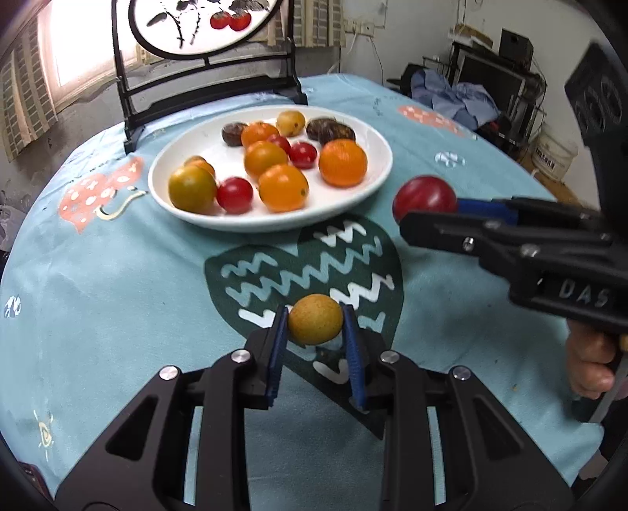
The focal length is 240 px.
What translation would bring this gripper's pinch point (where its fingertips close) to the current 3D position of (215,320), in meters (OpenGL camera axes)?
(-0.063, -0.011, -0.012)

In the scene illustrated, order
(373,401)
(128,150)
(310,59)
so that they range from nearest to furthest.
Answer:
(373,401) → (128,150) → (310,59)

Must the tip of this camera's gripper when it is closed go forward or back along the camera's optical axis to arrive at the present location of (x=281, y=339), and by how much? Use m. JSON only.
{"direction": "back", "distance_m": 0.034}

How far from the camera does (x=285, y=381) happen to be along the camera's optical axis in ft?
0.397

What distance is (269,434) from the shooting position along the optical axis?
9.9 centimetres

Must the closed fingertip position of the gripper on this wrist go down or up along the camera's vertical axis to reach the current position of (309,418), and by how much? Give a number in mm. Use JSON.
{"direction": "down", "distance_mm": 56}

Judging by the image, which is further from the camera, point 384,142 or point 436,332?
point 384,142

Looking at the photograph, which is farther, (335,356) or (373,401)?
(335,356)

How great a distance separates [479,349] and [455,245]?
98mm

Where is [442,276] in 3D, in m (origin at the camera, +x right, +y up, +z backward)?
(0.100, -0.021, -0.170)

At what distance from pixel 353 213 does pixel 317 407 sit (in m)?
0.157

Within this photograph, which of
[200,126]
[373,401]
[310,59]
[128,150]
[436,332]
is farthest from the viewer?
[310,59]

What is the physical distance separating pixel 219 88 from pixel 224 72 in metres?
0.637

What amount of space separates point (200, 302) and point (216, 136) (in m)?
0.241

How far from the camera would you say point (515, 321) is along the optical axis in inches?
5.40

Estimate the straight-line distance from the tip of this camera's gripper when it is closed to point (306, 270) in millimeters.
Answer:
46

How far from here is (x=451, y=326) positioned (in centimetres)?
14.3

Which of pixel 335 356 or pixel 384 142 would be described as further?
pixel 384 142

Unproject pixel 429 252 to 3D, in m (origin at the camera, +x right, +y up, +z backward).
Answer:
(0.096, -0.003, -0.184)

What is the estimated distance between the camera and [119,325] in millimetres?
127

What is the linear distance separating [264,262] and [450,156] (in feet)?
0.940

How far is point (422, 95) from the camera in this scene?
895mm

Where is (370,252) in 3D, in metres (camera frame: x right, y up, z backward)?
(0.043, -0.003, -0.183)

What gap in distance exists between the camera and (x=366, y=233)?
0.636 ft

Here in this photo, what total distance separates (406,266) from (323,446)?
0.138m

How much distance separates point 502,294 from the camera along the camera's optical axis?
0.155 meters

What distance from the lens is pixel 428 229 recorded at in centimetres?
10.4
